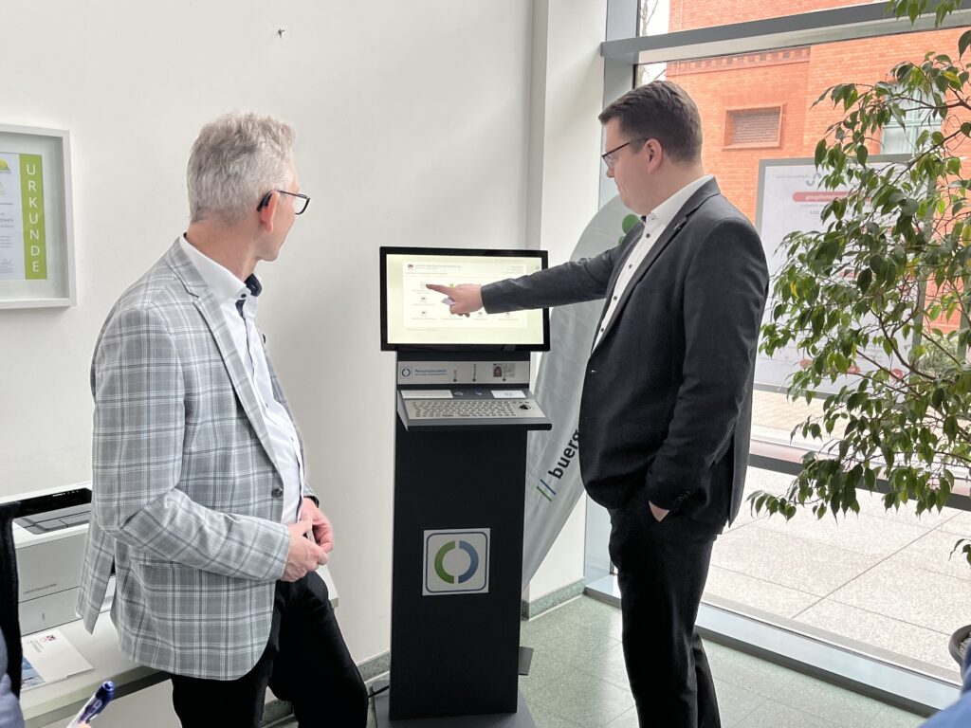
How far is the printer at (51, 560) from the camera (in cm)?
173.3
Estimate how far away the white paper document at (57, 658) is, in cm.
166.8
